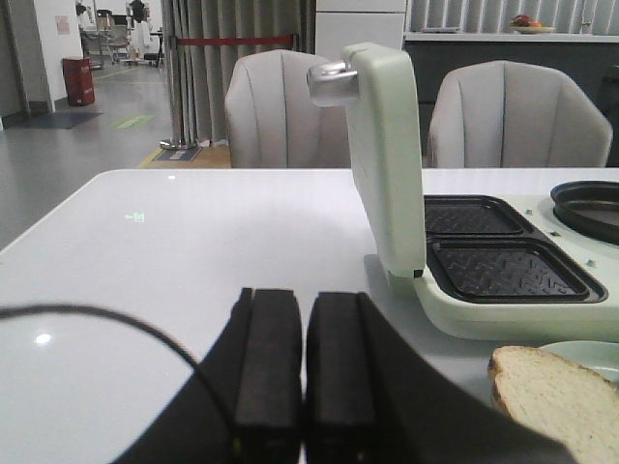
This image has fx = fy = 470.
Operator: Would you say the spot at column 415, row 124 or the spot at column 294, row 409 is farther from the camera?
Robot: In terms of distance to the camera, between the spot at column 415, row 124 and the spot at column 294, row 409 the larger belongs to the spot at column 415, row 124.
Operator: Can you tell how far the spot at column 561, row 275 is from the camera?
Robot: Measured from the camera, the spot at column 561, row 275 is 16.6in away.
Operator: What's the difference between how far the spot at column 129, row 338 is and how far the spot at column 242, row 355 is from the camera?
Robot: From the viewpoint, the spot at column 129, row 338 is farther than the spot at column 242, row 355 by approximately 13.3in.
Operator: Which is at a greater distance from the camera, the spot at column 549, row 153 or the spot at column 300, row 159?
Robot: Seen from the camera, of the spot at column 549, row 153 and the spot at column 300, row 159 the further one is the spot at column 300, row 159.
